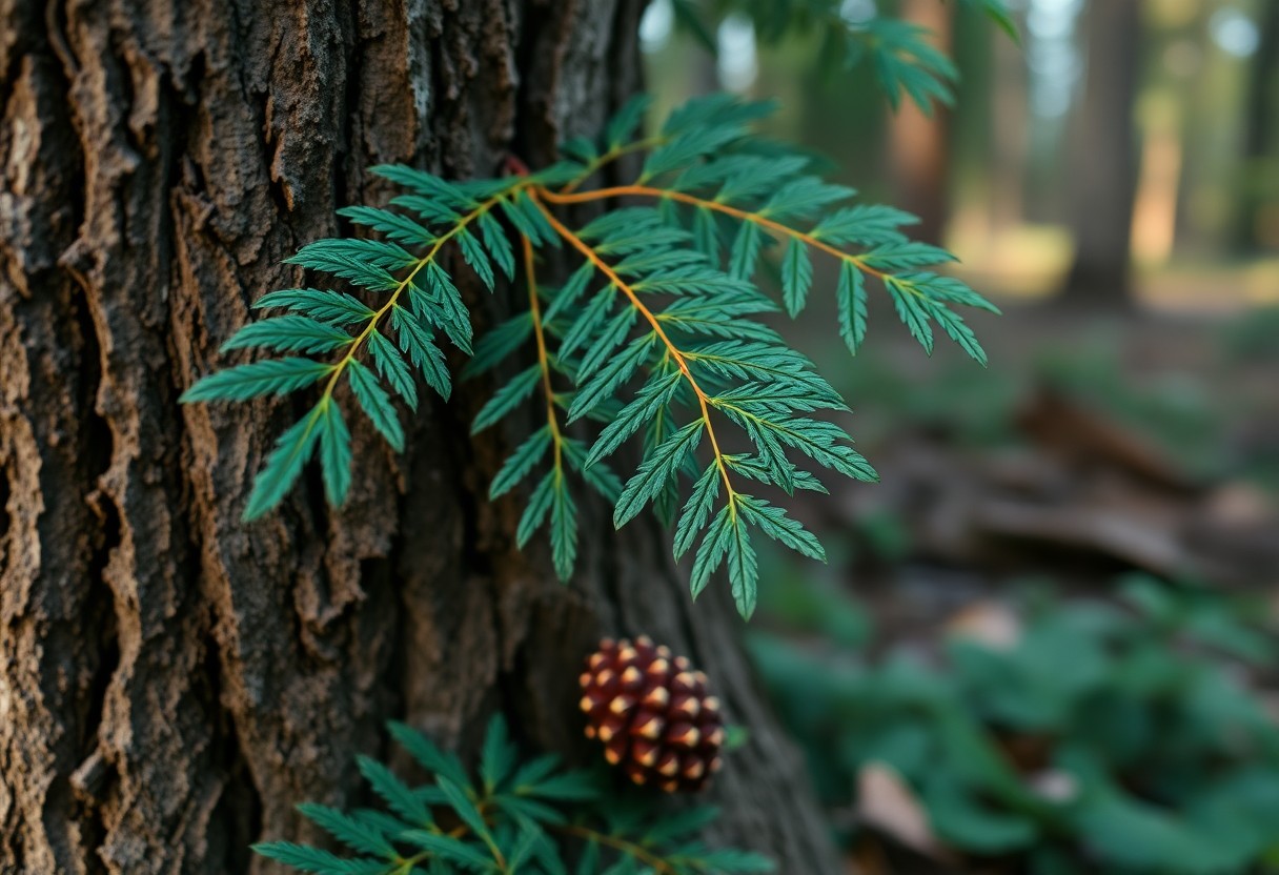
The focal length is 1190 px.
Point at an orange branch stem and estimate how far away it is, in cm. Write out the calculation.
Location: (709, 206)
Endpoints: (540, 188), (882, 272)
Span in pixels = √((882 − 540)² + (272 − 188)²) = 352 px
Physical span ≈ 9.1 cm
Depth = focal length × physical span ÷ span in pixels = 1190 × 9.1 ÷ 352 = 30.8 cm
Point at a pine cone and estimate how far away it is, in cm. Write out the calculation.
Location: (652, 714)
Endpoints: (600, 643), (706, 781)
Span in pixels = √((706 − 600)² + (781 − 643)²) = 174 px
Physical span ≈ 5.1 cm
Depth = focal length × physical span ÷ span in pixels = 1190 × 5.1 ÷ 174 = 34.9 cm
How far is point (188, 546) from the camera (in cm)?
30.4
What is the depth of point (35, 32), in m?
0.274
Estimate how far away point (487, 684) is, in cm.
35.0
